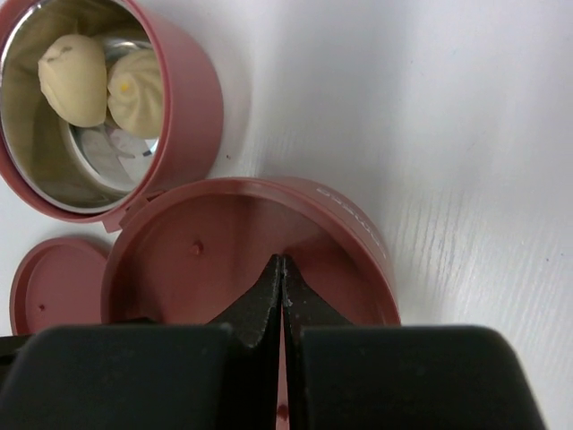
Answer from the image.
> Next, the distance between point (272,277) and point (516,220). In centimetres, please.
about 16.8 centimeters
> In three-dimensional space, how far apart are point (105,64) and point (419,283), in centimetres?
about 24.8 centimeters
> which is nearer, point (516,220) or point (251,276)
point (251,276)
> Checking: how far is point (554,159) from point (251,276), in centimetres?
about 18.3 centimeters
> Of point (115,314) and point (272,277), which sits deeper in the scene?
point (115,314)
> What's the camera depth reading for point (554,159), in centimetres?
about 19.7 centimeters
